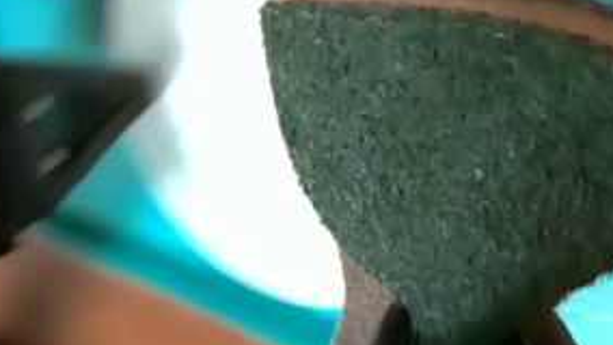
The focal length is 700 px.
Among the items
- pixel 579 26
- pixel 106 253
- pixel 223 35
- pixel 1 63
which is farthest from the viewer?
pixel 106 253

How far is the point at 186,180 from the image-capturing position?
1.187ft

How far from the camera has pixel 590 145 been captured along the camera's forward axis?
0.07 metres

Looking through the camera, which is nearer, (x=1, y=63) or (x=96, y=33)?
(x=1, y=63)

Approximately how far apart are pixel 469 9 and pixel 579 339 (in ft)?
0.70

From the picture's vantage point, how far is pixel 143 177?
38.1cm

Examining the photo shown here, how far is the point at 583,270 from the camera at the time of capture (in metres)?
0.08

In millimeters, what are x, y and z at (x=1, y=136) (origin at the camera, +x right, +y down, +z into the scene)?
(-107, -14, 276)

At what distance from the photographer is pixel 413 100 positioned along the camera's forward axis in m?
0.07

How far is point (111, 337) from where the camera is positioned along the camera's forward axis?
0.45 m

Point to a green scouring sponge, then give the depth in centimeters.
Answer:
[506, 162], 7.3 centimeters

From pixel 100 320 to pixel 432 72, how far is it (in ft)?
1.36

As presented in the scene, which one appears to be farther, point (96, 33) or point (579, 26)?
point (96, 33)

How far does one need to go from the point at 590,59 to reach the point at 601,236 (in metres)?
0.02

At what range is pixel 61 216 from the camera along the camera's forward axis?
0.44 m

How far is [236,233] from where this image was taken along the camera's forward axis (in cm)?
35.3

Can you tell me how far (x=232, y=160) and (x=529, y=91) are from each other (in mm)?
274

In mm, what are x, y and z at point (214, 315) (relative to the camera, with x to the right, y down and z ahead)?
(-44, 73, 389)
